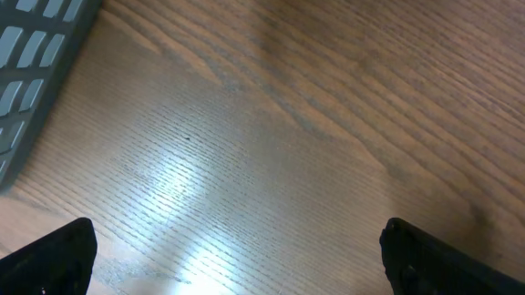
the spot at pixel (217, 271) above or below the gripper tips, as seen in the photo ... Below
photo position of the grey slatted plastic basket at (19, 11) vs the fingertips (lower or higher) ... Higher
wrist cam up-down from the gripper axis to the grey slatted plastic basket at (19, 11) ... 0.061 m up
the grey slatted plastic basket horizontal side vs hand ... Left
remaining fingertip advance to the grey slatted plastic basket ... 0.095 m
